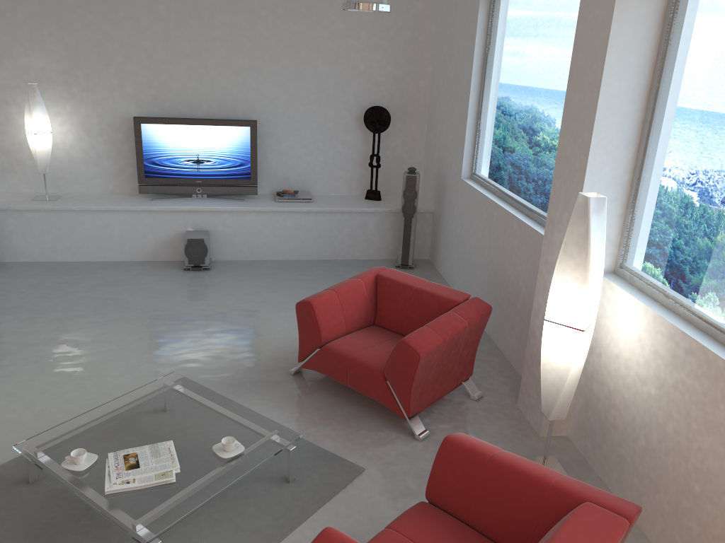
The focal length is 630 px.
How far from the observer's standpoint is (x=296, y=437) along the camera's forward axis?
12.0ft

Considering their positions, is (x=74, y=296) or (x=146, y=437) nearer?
(x=146, y=437)

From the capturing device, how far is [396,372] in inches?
163

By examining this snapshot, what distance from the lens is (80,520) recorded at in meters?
3.35

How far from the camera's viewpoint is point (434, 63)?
7432 millimetres

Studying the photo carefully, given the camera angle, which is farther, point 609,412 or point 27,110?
point 27,110

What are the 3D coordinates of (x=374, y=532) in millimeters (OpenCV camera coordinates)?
(63, 1409, 3390)

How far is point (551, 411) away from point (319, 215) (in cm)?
422

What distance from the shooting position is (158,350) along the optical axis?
519 centimetres

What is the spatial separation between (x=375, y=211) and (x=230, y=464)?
14.5 feet

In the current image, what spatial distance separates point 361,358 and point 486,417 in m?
1.00

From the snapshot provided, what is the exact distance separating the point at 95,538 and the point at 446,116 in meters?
5.39

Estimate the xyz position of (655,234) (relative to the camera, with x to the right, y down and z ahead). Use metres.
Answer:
(1.66, -0.21, 3.56)

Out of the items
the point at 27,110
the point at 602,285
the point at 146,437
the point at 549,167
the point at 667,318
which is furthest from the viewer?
the point at 27,110

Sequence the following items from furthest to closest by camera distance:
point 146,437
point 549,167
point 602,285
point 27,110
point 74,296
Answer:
point 27,110 → point 74,296 → point 549,167 → point 602,285 → point 146,437

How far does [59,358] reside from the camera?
498cm

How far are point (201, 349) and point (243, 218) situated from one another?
233 centimetres

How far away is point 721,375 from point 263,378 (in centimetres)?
313

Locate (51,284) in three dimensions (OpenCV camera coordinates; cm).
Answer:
(-317, 13, 640)

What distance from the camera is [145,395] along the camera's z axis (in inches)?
158

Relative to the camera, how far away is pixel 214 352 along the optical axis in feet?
17.1

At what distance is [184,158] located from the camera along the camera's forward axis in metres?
7.21

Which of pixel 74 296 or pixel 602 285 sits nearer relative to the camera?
pixel 602 285
